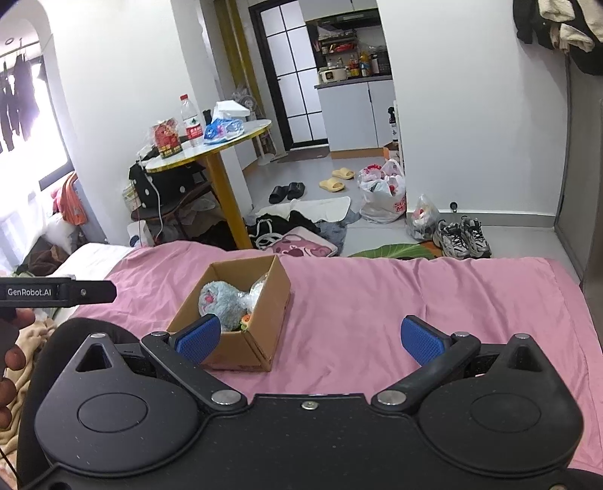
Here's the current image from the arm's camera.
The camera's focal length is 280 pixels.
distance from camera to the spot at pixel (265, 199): 219.7 centimetres
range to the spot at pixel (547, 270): 39.4 centimetres
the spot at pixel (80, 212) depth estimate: 165.5 centimetres
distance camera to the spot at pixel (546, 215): 111.5 centimetres
